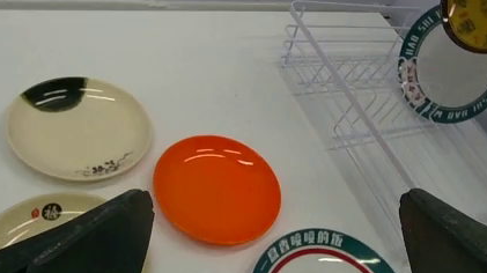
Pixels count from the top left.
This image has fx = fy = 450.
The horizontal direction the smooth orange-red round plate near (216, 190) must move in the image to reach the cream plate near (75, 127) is left.
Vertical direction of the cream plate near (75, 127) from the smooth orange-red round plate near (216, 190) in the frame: up
